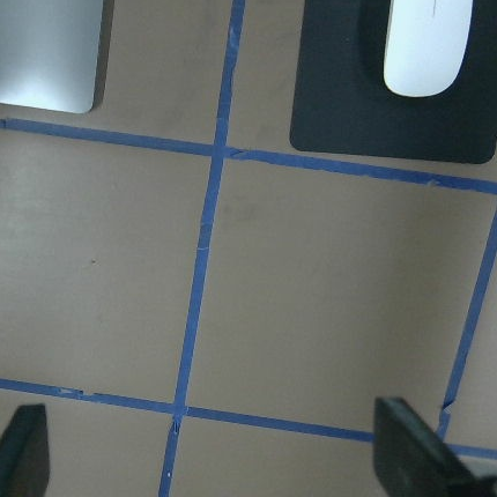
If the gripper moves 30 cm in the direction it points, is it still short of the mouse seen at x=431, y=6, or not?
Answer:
No.
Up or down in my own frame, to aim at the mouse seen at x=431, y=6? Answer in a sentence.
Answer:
From the wrist cam's viewpoint, getting the tool on the mouse seen at x=431, y=6 means going up.
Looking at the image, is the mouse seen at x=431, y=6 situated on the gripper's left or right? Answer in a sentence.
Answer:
To grasp the mouse seen at x=431, y=6, the jaws have to slide right.
